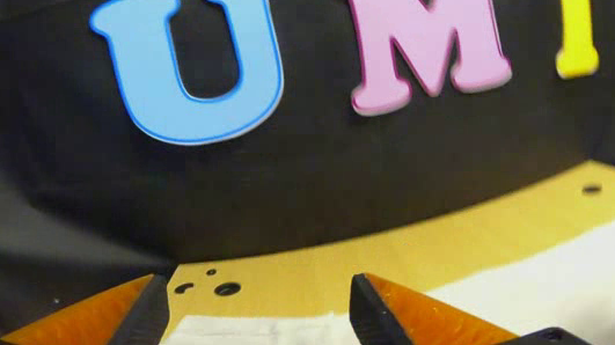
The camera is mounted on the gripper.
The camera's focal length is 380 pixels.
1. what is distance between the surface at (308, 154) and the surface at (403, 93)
about 0.206 m
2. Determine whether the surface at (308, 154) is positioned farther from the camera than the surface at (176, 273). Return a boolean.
false
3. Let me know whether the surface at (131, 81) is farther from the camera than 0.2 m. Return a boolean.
true
